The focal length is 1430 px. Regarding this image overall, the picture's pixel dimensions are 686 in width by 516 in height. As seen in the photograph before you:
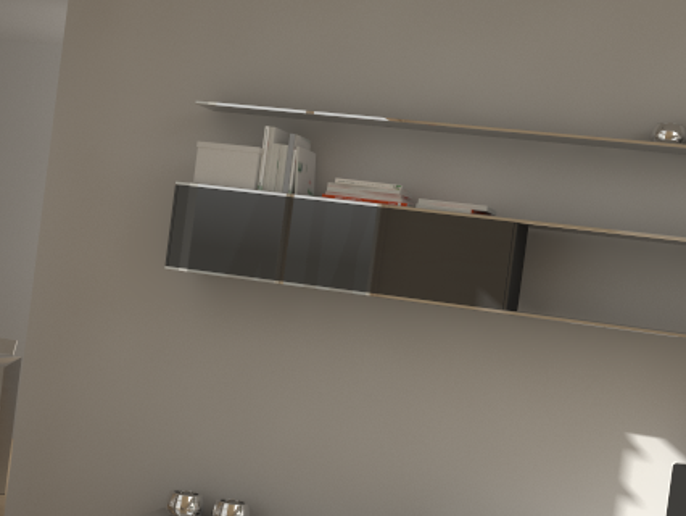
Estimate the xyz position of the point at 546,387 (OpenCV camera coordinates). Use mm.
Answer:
(694, 445, 4971)

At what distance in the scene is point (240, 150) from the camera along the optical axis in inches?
195

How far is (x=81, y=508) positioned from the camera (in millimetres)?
5361

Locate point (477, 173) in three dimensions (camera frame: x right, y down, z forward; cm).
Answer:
(47, -29, 506)

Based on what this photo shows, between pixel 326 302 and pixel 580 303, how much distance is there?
35.1 inches

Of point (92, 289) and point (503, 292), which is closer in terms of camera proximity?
point (503, 292)

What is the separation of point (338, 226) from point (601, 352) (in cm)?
99

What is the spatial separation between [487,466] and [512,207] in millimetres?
903

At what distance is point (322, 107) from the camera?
5198mm

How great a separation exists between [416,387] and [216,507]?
83 centimetres

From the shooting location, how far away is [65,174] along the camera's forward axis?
17.8 feet

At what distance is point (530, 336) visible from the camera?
4.99 metres

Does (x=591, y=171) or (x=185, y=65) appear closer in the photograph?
(x=591, y=171)

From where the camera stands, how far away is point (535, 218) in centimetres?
500

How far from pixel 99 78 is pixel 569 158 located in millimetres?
1788

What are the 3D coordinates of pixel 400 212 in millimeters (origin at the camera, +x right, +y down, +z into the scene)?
(188, -153, 4810)

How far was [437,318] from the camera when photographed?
5067mm

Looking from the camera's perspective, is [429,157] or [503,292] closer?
[503,292]

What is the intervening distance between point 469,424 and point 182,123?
1.53m

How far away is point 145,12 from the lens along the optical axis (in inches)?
212

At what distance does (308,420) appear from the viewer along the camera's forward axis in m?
5.16
